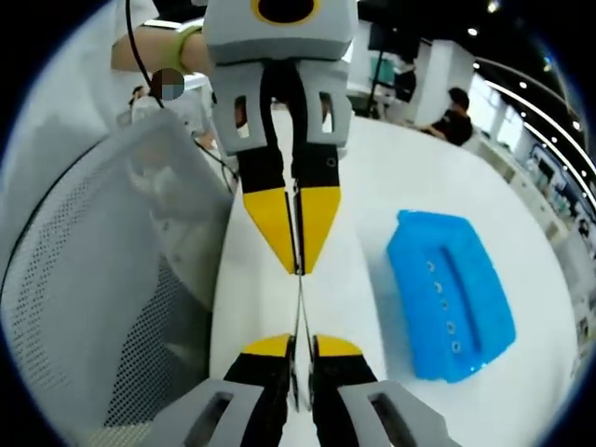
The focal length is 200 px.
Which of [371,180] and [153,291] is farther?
[371,180]

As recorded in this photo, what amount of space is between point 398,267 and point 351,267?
5.0 centimetres

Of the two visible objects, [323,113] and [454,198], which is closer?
[323,113]

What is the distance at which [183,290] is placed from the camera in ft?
0.531

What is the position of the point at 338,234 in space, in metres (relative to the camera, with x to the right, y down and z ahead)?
(0.044, -0.004, 0.229)

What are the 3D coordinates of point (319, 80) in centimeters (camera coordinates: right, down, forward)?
(1.1, -8.7, 8.3)

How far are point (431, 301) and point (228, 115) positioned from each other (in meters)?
0.188

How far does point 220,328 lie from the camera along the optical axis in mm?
149

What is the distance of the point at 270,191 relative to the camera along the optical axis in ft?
0.312

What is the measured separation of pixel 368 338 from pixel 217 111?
7.88 inches

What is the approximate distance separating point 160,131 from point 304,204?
18.9 centimetres

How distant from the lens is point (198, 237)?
0.199m

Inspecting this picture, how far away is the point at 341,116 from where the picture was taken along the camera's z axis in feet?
0.297

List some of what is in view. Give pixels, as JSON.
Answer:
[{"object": "tweezers", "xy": [299, 303]}]

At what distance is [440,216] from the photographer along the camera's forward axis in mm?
190

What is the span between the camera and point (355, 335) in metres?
0.154

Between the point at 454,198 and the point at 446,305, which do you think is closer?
the point at 446,305

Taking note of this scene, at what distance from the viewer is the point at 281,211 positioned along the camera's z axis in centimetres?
9.8
